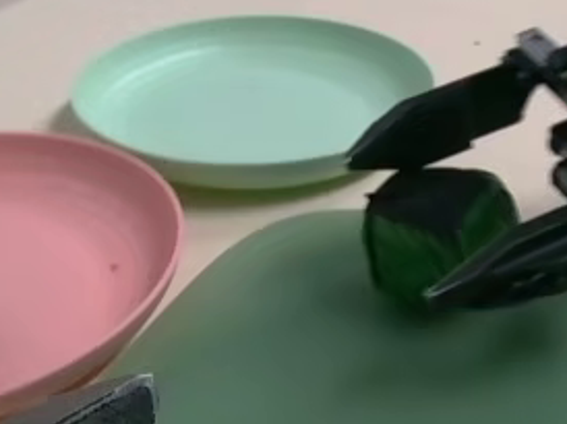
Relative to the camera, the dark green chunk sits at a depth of 28.2 centimetres.
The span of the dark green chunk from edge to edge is 5.4 centimetres.
